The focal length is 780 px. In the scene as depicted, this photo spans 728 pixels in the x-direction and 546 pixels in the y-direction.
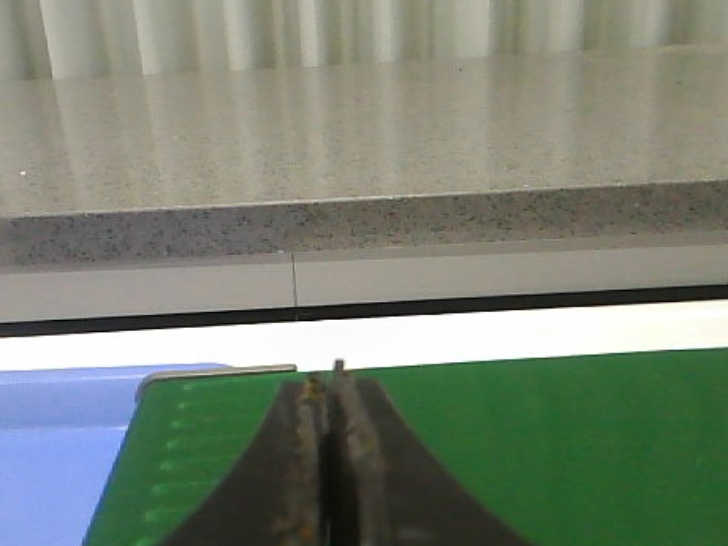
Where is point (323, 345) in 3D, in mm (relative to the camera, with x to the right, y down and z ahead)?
(-27, 49, 529)

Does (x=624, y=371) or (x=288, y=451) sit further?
(x=624, y=371)

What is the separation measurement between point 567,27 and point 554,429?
817 millimetres

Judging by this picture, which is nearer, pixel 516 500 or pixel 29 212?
pixel 516 500

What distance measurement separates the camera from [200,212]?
52.4 centimetres

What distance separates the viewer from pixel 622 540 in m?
0.273

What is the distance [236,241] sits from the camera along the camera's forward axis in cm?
53.6

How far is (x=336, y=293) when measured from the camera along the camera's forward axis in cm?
56.1

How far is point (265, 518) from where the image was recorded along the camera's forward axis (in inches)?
2.92

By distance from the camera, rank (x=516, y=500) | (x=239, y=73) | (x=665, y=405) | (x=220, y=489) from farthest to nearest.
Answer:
(x=239, y=73), (x=665, y=405), (x=516, y=500), (x=220, y=489)

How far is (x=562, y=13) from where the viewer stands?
3.347ft

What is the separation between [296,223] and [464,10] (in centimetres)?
59.1

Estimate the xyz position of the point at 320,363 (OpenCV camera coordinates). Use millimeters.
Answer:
(-28, 59, 508)

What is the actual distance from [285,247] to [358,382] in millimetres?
432

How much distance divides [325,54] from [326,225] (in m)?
0.543

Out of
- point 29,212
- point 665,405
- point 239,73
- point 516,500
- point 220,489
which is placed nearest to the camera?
point 220,489

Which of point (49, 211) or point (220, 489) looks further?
point (49, 211)

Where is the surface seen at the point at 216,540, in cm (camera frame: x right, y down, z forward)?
(-1.3, 2.4, 7.0)

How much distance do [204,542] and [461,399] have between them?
28.9 centimetres

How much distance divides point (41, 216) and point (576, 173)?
1.217ft

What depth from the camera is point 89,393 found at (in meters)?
0.444

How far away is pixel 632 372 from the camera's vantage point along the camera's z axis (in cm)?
36.8

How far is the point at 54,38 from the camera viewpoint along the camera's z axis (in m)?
0.962
